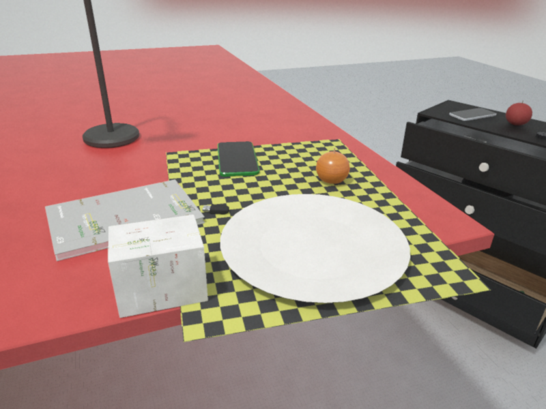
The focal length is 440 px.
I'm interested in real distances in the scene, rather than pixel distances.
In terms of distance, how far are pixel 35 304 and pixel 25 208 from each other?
25.1cm

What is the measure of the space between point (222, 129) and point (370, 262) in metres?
0.57

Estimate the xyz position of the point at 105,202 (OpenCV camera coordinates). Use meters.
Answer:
(-0.267, -0.003, 0.707)

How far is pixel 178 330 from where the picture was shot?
165.3cm

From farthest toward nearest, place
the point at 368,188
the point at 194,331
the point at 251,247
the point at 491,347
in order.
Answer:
the point at 491,347
the point at 368,188
the point at 251,247
the point at 194,331

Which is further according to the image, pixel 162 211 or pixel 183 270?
pixel 162 211

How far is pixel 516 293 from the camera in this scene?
1.44 metres

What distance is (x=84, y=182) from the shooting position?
2.607ft

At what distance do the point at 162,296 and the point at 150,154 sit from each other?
0.47 metres

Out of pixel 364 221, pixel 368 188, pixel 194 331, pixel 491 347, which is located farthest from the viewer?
pixel 491 347

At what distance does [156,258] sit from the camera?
1.572 feet

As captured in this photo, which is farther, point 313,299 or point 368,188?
point 368,188

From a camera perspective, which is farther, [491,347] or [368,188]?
[491,347]

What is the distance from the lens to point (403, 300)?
1.757ft

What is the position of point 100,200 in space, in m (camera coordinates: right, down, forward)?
(-0.277, -0.006, 0.713)

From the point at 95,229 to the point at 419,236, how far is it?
47.4cm

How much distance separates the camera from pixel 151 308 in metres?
0.51

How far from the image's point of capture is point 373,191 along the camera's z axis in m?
0.78

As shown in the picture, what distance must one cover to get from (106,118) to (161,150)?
0.14 m

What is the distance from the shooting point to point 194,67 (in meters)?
1.58

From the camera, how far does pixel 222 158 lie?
87.3 centimetres

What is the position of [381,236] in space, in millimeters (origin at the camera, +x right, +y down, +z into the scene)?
(155, 46, 638)

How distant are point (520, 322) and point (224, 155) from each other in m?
1.19
